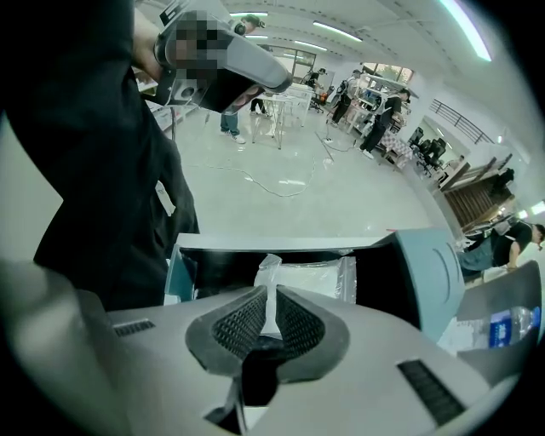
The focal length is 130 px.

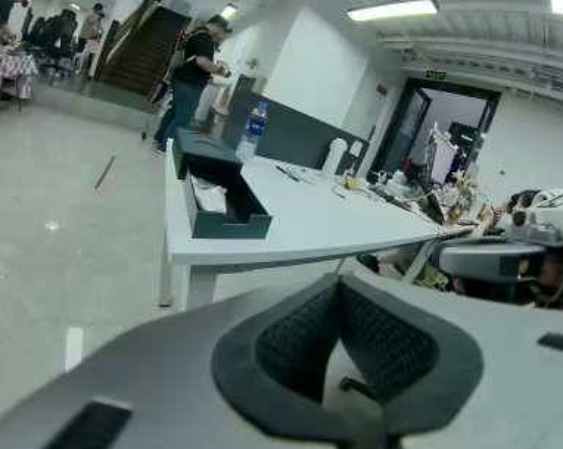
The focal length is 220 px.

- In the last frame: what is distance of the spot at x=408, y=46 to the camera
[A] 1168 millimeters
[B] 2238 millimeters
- [B]
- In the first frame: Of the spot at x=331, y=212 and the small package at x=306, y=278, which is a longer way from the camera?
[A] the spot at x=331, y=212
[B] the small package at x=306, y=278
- [A]
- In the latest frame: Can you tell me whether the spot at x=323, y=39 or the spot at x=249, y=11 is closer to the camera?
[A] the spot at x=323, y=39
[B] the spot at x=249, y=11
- [A]
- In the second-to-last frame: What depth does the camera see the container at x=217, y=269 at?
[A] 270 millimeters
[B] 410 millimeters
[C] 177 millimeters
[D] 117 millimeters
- [D]
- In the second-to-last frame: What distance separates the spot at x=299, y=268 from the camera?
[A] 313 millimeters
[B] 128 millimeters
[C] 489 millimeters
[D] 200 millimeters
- [B]
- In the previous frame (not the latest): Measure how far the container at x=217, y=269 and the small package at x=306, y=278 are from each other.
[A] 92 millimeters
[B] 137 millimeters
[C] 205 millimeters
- [A]
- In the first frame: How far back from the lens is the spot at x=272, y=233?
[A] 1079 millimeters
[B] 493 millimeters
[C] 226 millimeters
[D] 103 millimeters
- [A]
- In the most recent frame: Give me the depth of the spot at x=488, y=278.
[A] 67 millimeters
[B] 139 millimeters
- [B]
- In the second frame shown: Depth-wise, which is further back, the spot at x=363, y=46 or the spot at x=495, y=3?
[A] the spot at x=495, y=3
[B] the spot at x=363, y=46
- [B]
